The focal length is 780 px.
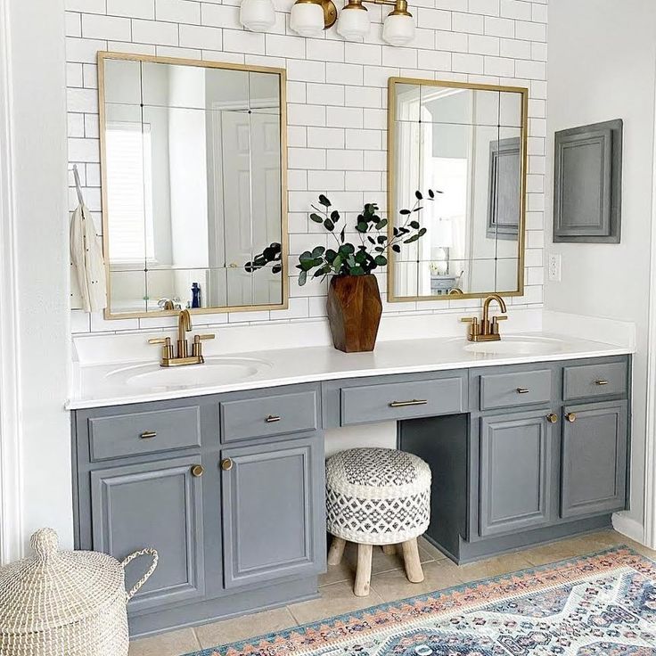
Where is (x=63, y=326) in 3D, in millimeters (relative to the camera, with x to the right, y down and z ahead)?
(-811, -4, 2404)

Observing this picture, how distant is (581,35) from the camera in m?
3.51

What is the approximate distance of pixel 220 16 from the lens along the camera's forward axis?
3.09 meters

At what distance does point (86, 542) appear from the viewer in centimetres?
247

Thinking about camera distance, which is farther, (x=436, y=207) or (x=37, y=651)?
(x=436, y=207)

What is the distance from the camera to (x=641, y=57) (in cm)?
319

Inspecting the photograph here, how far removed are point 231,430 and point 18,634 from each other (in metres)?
0.88

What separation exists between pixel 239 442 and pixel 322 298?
926mm

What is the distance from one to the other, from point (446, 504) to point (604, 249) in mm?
1315

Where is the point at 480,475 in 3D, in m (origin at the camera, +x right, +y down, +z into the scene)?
(0.60, 0.58, 3.10)

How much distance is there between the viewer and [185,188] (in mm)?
3084

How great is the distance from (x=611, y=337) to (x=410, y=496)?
3.90 feet

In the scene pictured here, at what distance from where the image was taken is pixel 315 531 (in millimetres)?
2834

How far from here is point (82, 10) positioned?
9.46ft

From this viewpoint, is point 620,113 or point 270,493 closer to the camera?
point 270,493

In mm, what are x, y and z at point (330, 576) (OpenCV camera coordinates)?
(9, 984, 3107)

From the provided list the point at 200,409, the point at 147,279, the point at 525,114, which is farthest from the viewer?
the point at 525,114

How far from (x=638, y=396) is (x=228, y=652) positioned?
198 cm

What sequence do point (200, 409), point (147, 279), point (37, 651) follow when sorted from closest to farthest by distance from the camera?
point (37, 651), point (200, 409), point (147, 279)

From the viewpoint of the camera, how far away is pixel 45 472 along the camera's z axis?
240 cm

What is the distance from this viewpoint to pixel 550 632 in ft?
8.74

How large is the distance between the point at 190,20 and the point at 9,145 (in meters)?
1.08
